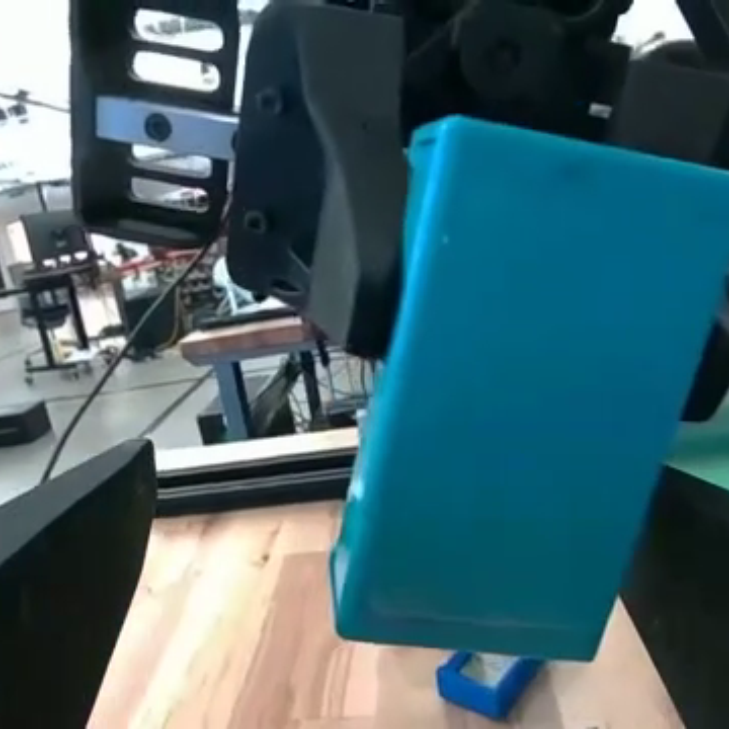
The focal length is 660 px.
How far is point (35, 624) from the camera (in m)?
0.071
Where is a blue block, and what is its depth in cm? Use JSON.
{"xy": [574, 235], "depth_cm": 6.7}
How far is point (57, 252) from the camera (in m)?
4.773
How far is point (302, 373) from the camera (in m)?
2.609
